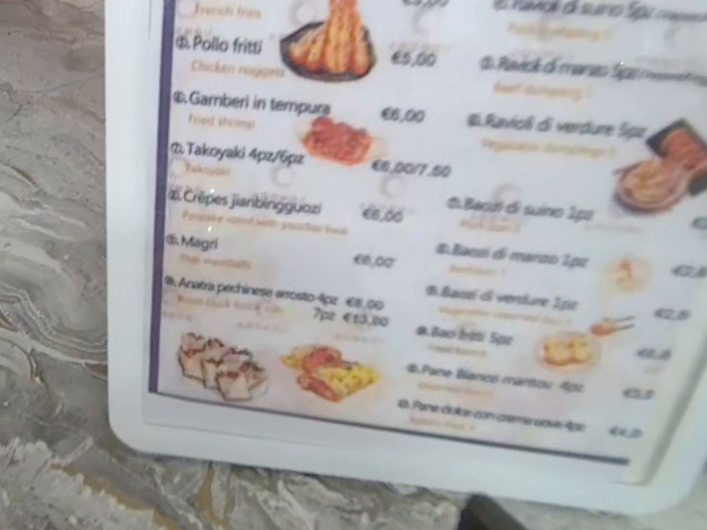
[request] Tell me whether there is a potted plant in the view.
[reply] No, there is no potted plant in view.
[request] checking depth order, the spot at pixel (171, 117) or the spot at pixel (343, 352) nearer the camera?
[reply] the spot at pixel (171, 117)
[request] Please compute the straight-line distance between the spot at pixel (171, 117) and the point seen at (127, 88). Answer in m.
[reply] 0.012 metres
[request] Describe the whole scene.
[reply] A white-bordered menu lies on a grey and brown marble-patterned surface. It lists dishes in Italian with smaller orange text beneath, prices in euros and small food pictures. The image is blurry, and a small dark shape shows at the bottom edge.
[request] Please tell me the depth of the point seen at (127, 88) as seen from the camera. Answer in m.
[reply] 0.135 metres
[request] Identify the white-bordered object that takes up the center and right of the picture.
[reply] It is a food menu with dish names, prices and small food pictures.
